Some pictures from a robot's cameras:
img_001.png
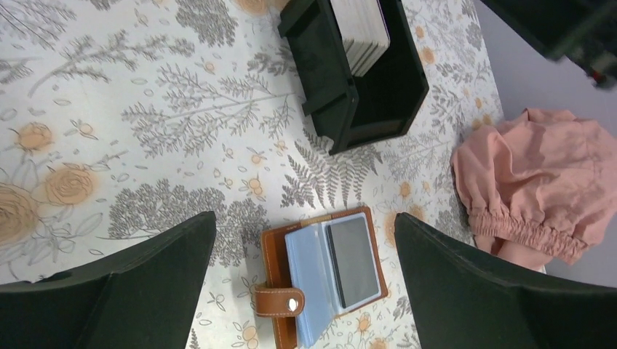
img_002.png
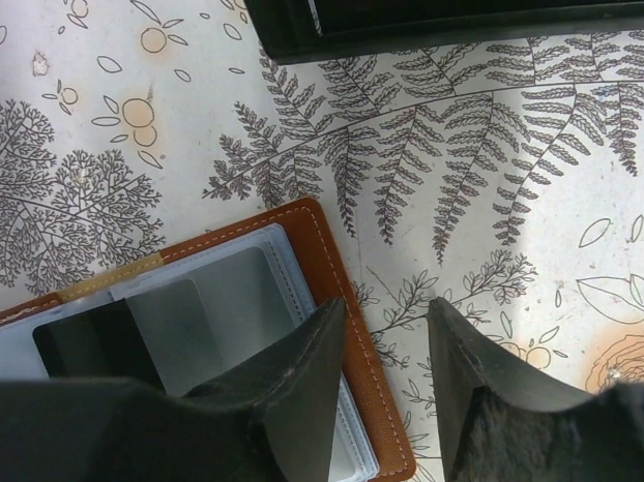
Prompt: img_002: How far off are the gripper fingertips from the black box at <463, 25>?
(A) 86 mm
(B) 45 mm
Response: (A)

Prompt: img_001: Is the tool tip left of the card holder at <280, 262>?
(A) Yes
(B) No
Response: (B)

